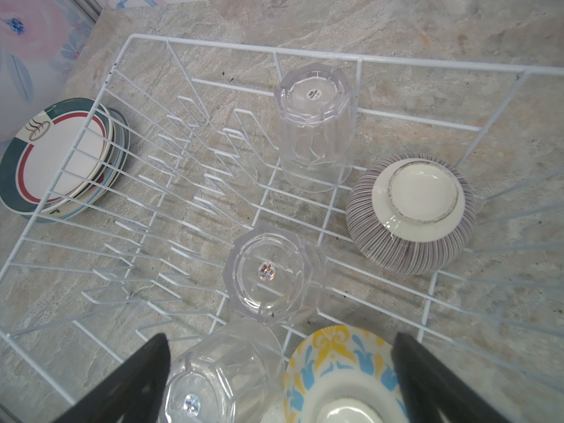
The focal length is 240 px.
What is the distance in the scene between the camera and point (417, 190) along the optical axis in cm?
18.7

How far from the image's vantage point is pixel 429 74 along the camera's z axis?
30.2 centimetres

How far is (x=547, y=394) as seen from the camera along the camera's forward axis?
19.9cm

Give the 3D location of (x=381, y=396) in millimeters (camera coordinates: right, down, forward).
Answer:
(70, 123, 168)

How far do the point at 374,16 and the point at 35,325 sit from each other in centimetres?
67.3

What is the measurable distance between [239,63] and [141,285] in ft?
1.169

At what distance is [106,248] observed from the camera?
36.6 cm

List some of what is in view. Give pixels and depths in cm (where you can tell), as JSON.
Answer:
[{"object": "white wire dish rack", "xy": [492, 69]}, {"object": "yellow-blue bowl", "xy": [342, 377], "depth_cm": 17.7}, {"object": "purple-striped bowl", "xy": [410, 216], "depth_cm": 18.4}]

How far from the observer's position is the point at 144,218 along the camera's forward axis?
36.1 cm

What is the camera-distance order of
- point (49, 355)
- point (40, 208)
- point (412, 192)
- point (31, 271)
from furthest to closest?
point (31, 271), point (49, 355), point (40, 208), point (412, 192)

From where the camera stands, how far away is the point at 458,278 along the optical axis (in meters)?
0.234

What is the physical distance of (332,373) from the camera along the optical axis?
0.181 m

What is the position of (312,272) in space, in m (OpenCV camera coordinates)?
(0.021, 0.040, 0.167)

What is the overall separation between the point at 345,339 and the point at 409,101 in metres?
0.273

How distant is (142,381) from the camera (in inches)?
2.97

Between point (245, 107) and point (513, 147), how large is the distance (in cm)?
33.6

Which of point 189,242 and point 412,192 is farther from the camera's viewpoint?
point 189,242

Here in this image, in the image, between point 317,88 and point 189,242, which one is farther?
point 189,242
